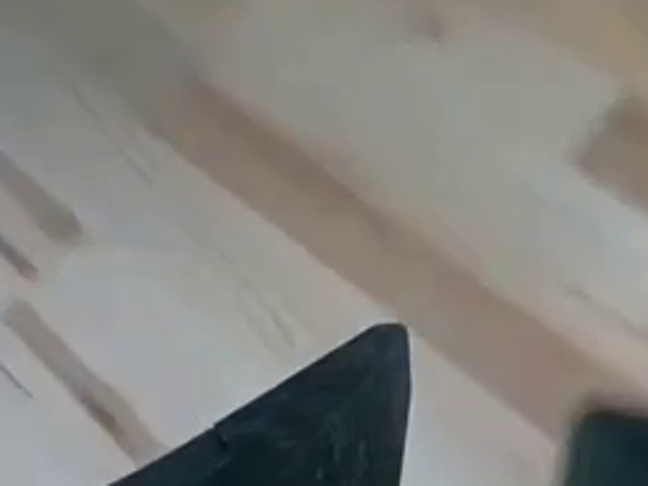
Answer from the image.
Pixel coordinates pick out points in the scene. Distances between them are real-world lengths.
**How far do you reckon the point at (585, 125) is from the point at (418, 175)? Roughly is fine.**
7cm

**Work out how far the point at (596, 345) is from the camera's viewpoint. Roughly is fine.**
26cm

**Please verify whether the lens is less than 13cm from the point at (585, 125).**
No

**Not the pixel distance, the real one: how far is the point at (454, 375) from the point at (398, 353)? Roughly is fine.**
17cm

